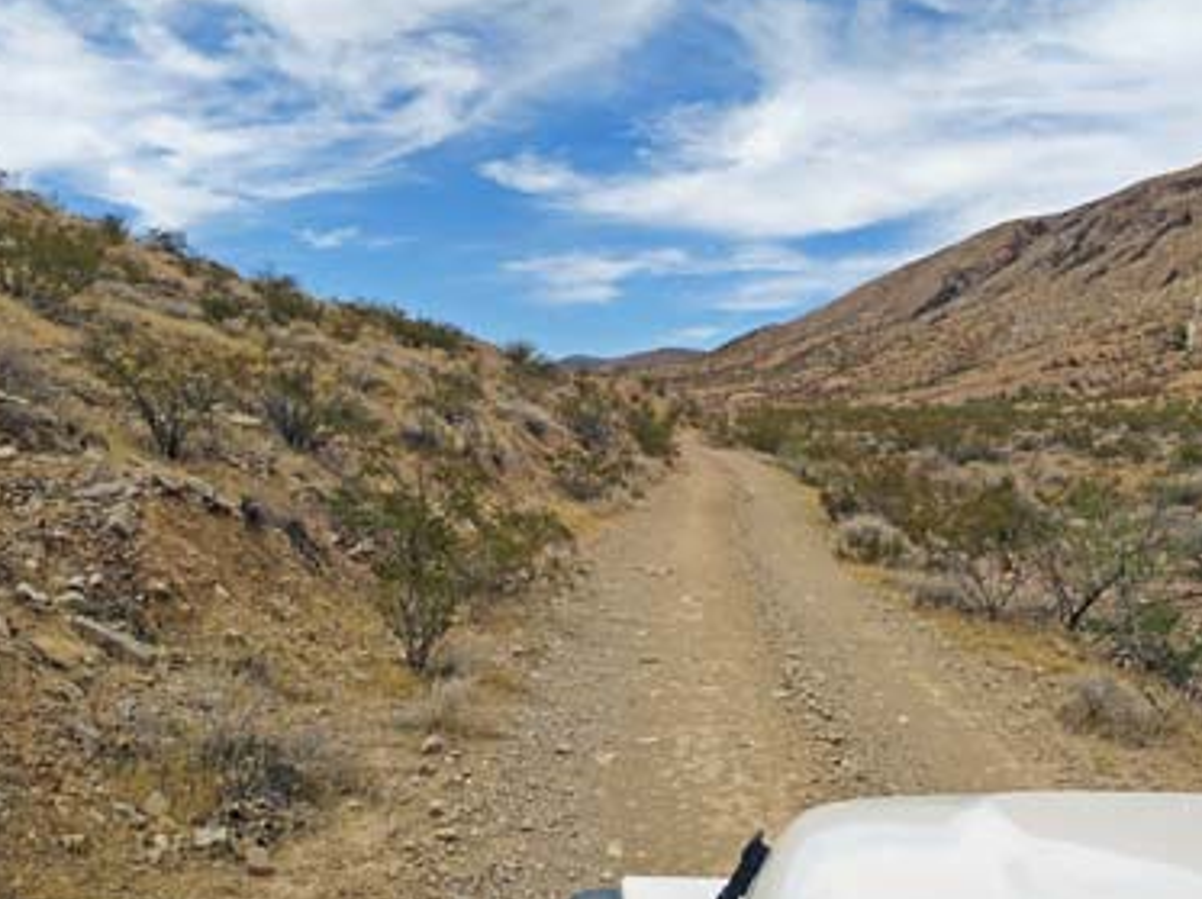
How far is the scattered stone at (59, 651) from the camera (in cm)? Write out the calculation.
Edge pixels: (28, 640), (88, 660)
True size: about 35.4 cm
Size in the image = sqrt((88 - 28)^2 + (660 - 640)^2) = 63 px
Focal length: about 1060 px
Distance from the camera = focal length * true size / size in the image = 1060 * 35.4 / 63 = 595.6 cm
